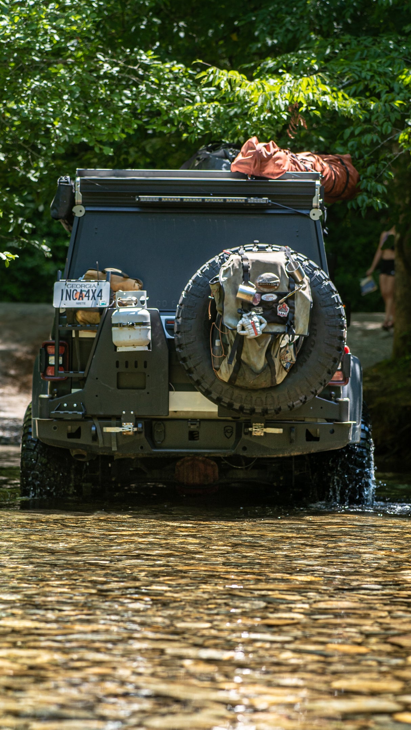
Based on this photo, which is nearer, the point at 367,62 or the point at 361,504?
the point at 361,504

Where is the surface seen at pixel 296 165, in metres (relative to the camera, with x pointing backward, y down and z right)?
(-14.35, -1.56, 0.71)

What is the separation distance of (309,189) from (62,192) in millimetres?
1755

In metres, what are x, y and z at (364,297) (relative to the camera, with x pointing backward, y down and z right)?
(-45.97, -1.68, 3.98)

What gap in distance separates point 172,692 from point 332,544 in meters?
4.65

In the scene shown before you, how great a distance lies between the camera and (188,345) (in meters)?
11.4

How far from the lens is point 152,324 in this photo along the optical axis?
11.8 m

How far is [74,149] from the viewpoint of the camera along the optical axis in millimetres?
24328

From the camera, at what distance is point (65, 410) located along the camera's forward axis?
12.0 metres

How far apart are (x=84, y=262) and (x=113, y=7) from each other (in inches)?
332

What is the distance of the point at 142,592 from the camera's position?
7.56 meters

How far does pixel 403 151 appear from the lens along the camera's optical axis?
56.3 ft

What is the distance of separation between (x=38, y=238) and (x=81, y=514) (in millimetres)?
10642

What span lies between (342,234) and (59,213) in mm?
32511

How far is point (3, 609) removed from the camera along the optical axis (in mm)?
6980

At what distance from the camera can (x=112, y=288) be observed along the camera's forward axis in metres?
12.5

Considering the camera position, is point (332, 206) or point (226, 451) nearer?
point (226, 451)

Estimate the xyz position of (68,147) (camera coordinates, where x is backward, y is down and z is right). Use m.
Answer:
(-20.48, -2.42, -1.53)

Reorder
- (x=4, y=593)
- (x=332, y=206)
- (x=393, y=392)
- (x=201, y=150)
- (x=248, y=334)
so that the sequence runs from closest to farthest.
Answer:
1. (x=4, y=593)
2. (x=248, y=334)
3. (x=201, y=150)
4. (x=393, y=392)
5. (x=332, y=206)

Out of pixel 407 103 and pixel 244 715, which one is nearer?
pixel 244 715

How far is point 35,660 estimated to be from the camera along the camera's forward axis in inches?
228

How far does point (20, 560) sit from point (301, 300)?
3.00 meters

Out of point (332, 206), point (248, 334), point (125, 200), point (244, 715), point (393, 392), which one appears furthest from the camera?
point (332, 206)
